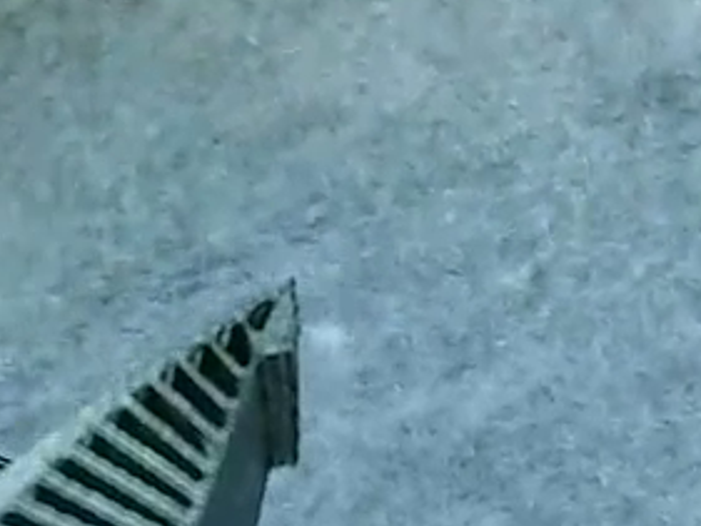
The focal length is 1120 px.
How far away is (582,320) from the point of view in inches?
11.46

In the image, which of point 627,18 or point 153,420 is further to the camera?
point 627,18

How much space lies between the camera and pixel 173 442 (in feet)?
0.342

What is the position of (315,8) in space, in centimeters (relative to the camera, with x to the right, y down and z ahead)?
(-1.0, -7.6, 33.2)

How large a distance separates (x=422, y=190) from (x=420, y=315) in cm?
3.5

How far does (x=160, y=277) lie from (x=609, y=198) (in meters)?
0.125

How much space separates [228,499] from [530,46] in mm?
232

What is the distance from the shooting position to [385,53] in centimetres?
32.3

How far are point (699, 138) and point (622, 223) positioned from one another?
0.031 meters

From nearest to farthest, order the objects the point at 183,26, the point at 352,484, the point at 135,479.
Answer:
the point at 135,479 → the point at 352,484 → the point at 183,26

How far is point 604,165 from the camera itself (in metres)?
0.301

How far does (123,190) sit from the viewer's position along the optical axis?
0.328m

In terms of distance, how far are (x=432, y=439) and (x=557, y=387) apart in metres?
0.034

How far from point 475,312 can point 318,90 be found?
0.264ft

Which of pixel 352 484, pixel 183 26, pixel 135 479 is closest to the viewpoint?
pixel 135 479

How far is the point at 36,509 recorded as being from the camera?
0.094m

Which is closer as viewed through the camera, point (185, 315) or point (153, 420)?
point (153, 420)

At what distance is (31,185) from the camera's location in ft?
1.097

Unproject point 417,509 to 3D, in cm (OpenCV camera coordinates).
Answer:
(1.7, 6.1, 28.7)

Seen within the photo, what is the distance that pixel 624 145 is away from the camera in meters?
0.301

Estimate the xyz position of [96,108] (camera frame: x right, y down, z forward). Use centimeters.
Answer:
(-7.7, -4.7, 33.8)

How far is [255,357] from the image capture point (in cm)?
11.8

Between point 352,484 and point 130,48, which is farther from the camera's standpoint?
point 130,48
